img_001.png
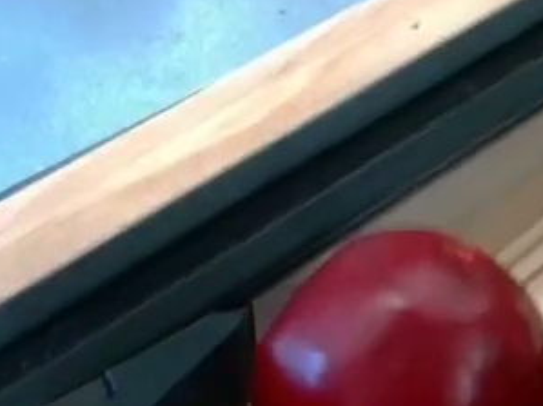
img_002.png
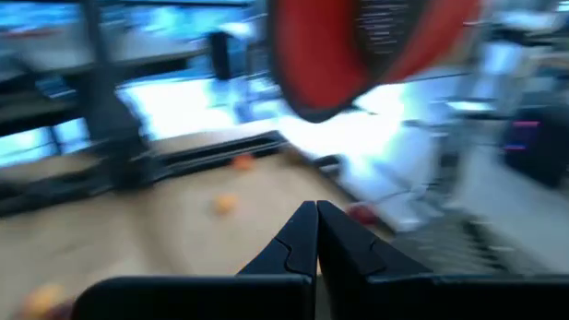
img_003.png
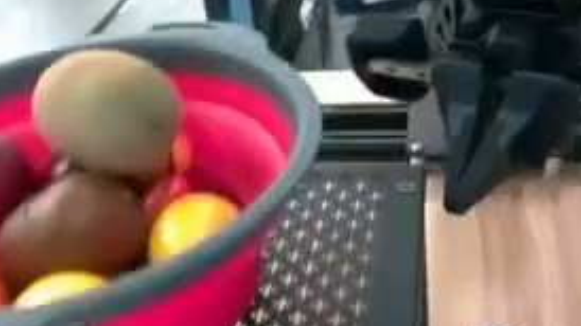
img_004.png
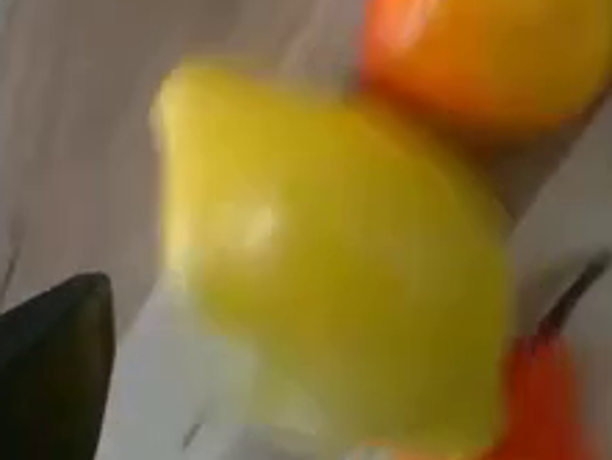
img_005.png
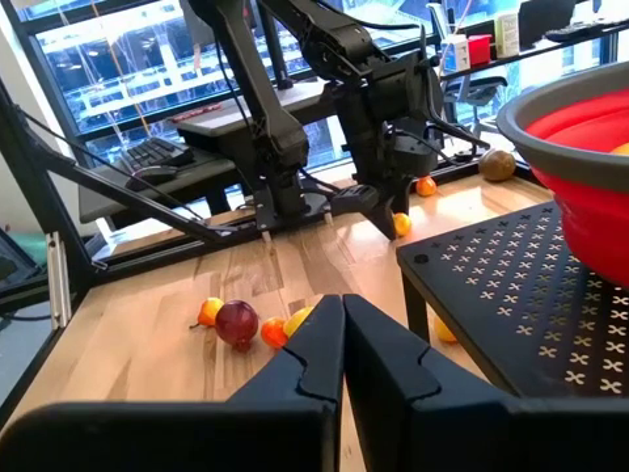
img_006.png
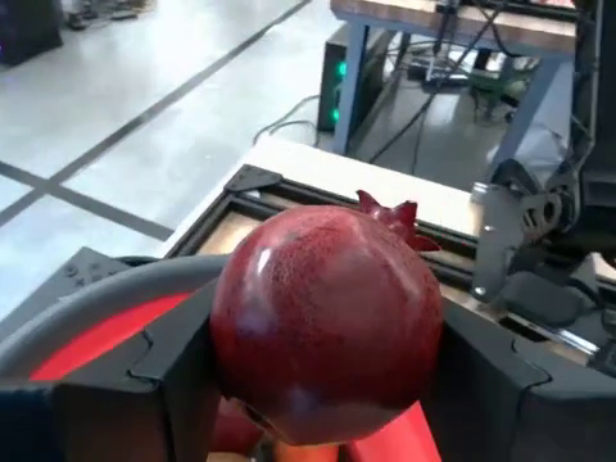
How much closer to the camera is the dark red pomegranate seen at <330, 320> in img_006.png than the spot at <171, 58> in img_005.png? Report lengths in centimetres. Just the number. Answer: 326
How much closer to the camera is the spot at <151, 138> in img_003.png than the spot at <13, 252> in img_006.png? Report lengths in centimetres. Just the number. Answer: 119
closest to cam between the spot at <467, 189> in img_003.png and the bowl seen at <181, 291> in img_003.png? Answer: bowl seen at <181, 291> in img_003.png
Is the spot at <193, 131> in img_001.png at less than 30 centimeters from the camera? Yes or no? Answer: Yes
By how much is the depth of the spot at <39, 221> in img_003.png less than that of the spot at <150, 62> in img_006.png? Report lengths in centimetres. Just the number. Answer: 242
